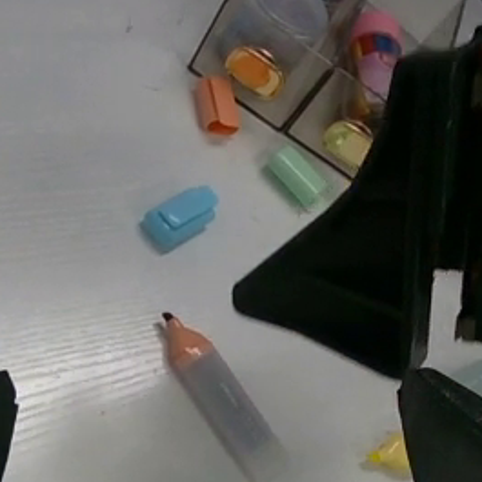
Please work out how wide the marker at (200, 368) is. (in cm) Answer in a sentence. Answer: I'd say 2.6 cm.
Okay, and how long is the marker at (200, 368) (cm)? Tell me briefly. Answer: Maybe 10.1 cm.
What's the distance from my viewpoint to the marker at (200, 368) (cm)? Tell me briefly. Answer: About 37.1 cm from the camera.
